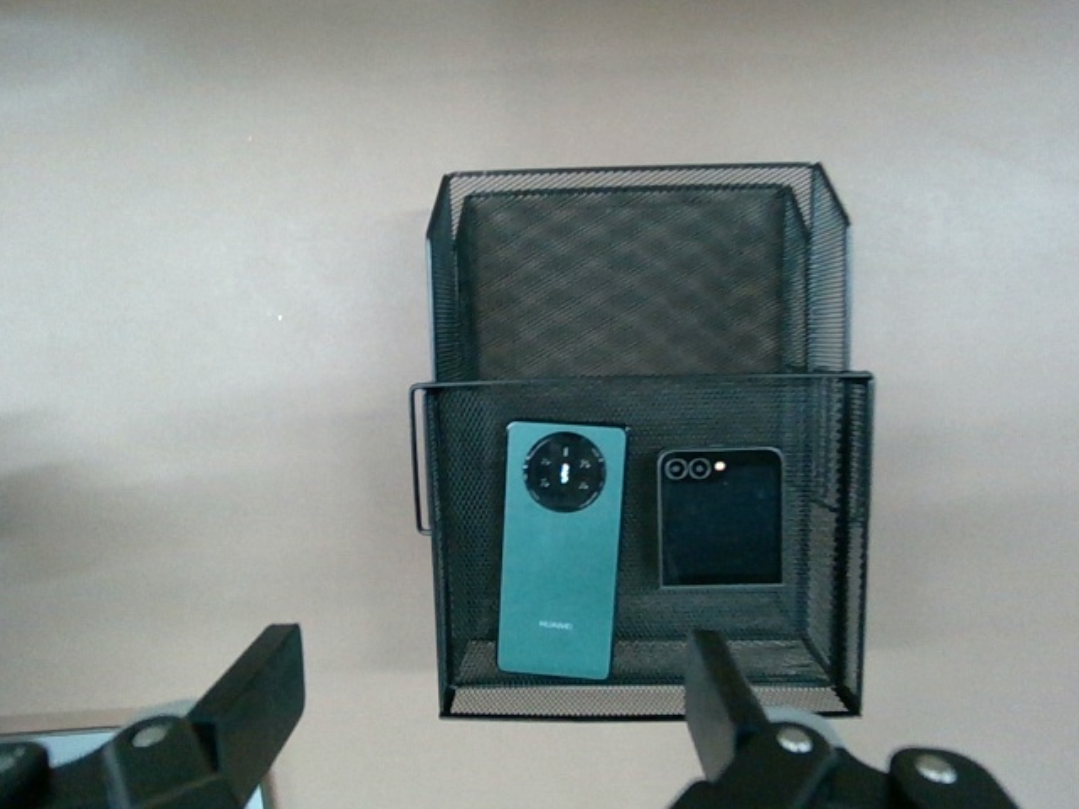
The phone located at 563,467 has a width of 6.8 centimeters.
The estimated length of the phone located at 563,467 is 15.3 centimeters.
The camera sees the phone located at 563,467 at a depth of 38.0 centimeters.
